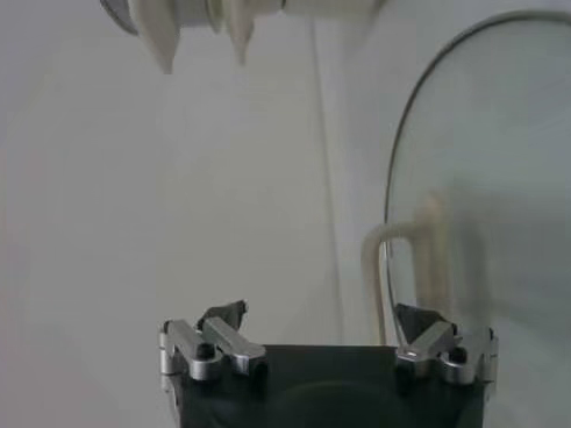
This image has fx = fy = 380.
**Question:** Taking depth into account, what's the distance between the surface at column 455, row 154 and the surface at column 191, row 192? No need to be exact.
**Answer:** 46 cm

**Question:** How far from the surface at column 83, row 188 is the surface at column 70, row 355? No need to be exact.
**Answer:** 27 cm

**Question:** Is the surface at column 455, row 154 nearer the camera than the surface at column 70, row 355, or is it the reverse?
**Answer:** the surface at column 455, row 154

**Question:** From the camera, how far is the surface at column 257, row 292? No need to be exact.
**Answer:** 62 cm

**Question:** distance camera the surface at column 149, row 162
No need to be exact.
**Answer:** 62 cm

**Question:** What distance is the surface at column 83, row 188 from the camera at? No need to be exact.
**Answer:** 62 cm

